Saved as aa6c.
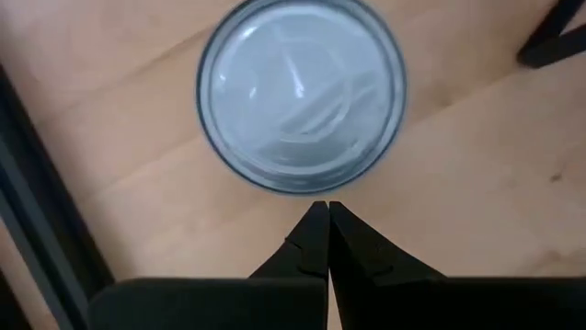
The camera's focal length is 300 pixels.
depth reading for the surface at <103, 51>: 16 cm
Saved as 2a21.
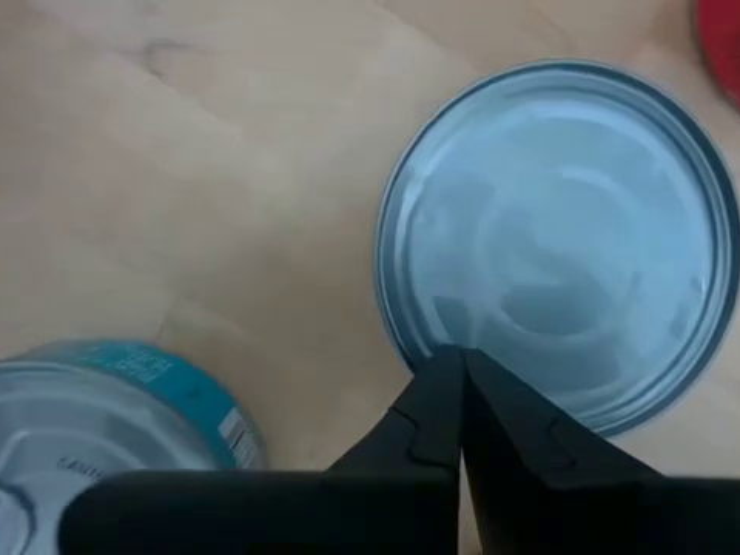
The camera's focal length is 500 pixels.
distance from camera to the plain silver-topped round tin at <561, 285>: 12 cm
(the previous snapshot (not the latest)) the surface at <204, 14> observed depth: 16 cm
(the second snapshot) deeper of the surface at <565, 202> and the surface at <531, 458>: The surface at <565, 202>
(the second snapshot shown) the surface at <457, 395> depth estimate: 8 cm
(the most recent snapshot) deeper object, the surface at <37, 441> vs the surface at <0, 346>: The surface at <0, 346>
